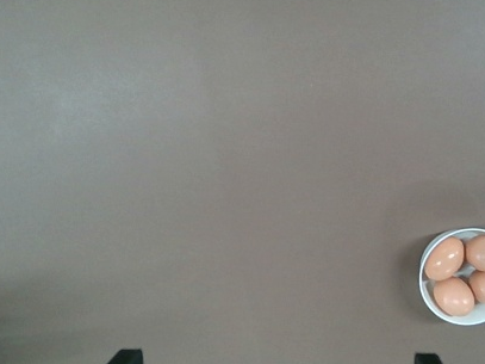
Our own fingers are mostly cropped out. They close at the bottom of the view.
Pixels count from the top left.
**Question:** Say how far the tool tip is from the brown egg at 443,263.
**Answer:** It measures 41.2 cm.

